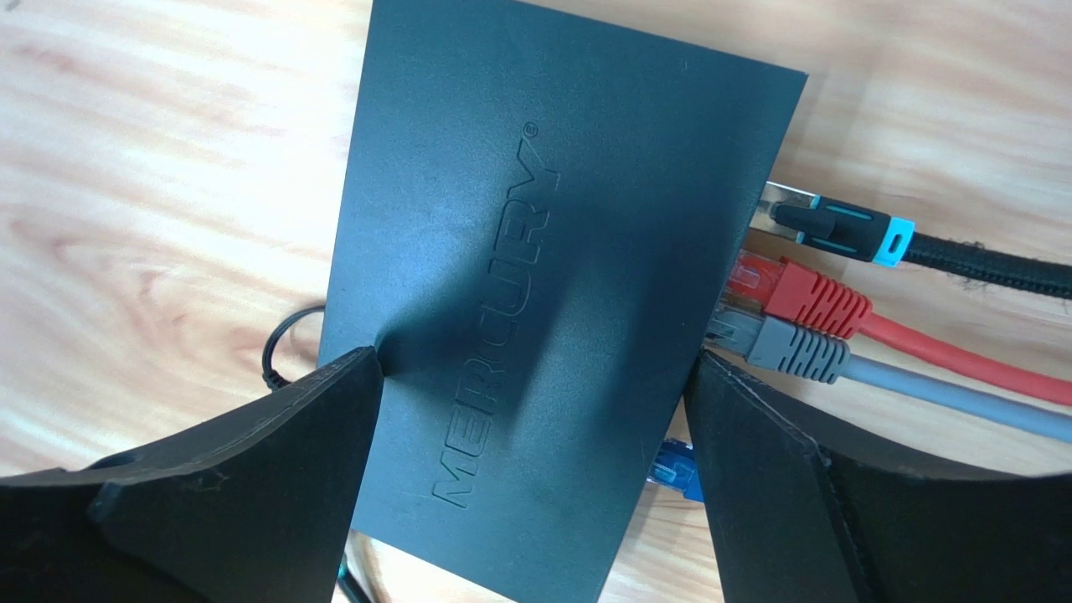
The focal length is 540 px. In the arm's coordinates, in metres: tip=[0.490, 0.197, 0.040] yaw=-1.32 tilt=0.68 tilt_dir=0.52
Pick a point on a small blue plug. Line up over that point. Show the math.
Small blue plug: at (672, 471)
Where the gripper would land: (527, 362)
Error right in the picture ~ 0.041 m
Error up in the picture ~ -0.031 m
Picture right, in the arm's axes = (cos(yaw), sin(yaw)) = (cos(-1.32), sin(-1.32)) = (0.248, -0.969)
Picture up, in the arm's axes = (-sin(yaw), cos(yaw)) = (0.969, 0.248)
Move = error right * picture right + error up * picture up = 0.041 * (0.248, -0.969) + (-0.031) * (0.969, 0.248) = (-0.020, -0.047) m
Target = tip + move = (0.490, 0.197) + (-0.020, -0.047) = (0.470, 0.150) m
Length of the move = sqrt((-0.020)**2 + (-0.047)**2) = 0.051 m
Lined up already (within 0.02 m)? 0.051 >= 0.02, so no
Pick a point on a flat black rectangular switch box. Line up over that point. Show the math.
Flat black rectangular switch box: at (555, 188)
Where the gripper would land: (527, 362)
Error right in the picture ~ 0.010 m
Error up in the picture ~ 0.047 m
Picture right, in the arm's axes = (cos(yaw), sin(yaw)) = (cos(-1.32), sin(-1.32)) = (0.248, -0.969)
Picture up, in the arm's axes = (-sin(yaw), cos(yaw)) = (0.969, 0.248)
Move = error right * picture right + error up * picture up = 0.010 * (0.248, -0.969) + 0.047 * (0.969, 0.248) = (0.048, 0.002) m
Target = tip + move = (0.490, 0.197) + (0.048, 0.002) = (0.538, 0.199) m
Length of the move = sqrt(0.048**2 + 0.002**2) = 0.048 m
Lined up already (within 0.02 m)? 0.048 >= 0.02, so no
